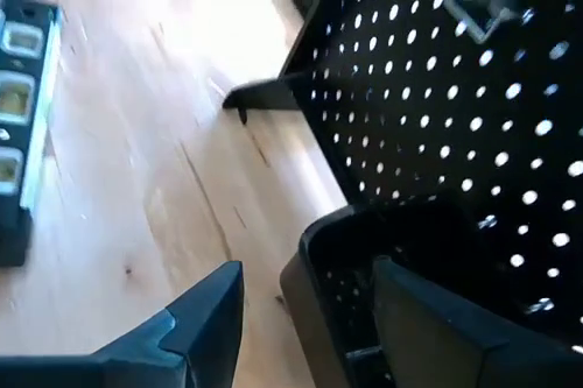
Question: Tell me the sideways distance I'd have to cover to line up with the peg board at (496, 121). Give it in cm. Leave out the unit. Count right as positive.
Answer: 11.2

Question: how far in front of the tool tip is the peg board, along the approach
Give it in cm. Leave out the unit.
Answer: 11.6

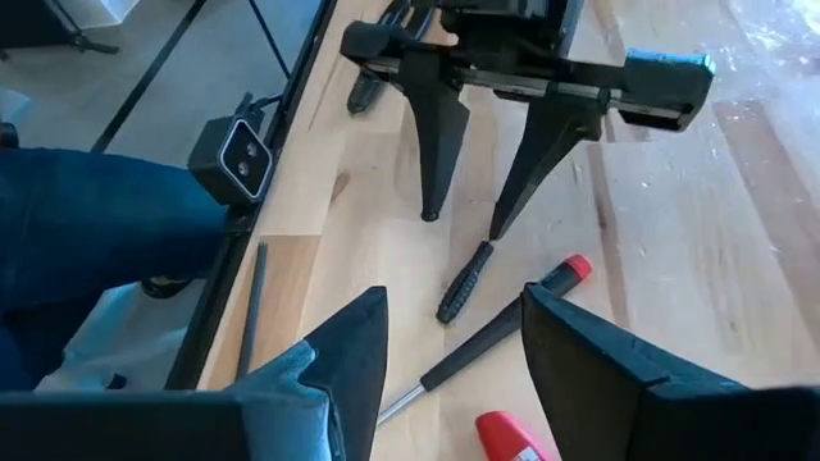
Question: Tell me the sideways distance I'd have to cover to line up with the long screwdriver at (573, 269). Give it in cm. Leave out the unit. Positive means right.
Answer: 7.2

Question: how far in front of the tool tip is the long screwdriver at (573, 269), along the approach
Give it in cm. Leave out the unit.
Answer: 10.5

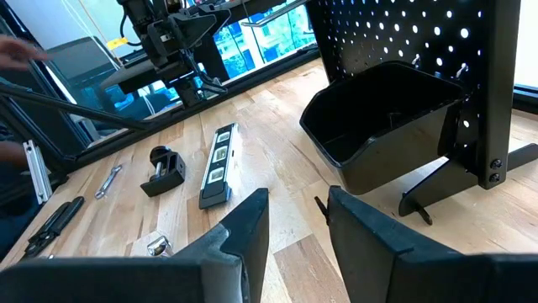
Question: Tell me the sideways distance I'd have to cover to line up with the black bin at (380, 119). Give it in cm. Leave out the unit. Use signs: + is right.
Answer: 10.0

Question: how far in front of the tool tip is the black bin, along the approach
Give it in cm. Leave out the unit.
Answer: 18.2

